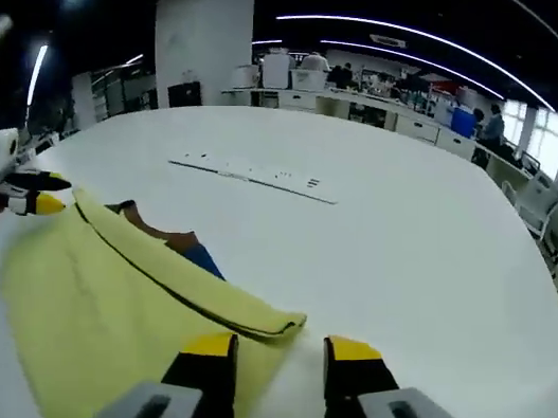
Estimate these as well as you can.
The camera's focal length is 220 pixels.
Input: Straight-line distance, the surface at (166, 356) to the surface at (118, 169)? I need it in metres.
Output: 0.392
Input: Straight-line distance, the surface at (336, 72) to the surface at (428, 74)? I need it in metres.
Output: 2.449
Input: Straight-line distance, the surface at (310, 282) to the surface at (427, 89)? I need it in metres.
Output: 6.004
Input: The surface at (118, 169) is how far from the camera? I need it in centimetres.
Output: 35.0
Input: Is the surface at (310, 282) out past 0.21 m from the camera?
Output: No
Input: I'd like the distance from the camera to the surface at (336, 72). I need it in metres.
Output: 4.559
